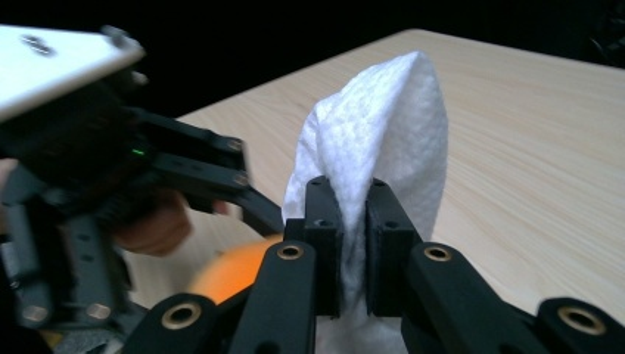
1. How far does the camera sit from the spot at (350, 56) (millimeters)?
577 millimeters
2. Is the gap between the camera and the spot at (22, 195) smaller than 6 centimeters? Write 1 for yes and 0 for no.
0
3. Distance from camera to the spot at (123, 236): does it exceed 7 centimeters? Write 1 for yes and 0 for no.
1
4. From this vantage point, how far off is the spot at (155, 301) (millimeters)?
246 millimeters
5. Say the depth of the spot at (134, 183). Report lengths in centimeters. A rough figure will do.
16 centimeters
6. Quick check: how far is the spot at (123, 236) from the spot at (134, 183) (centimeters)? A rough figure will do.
4 centimeters
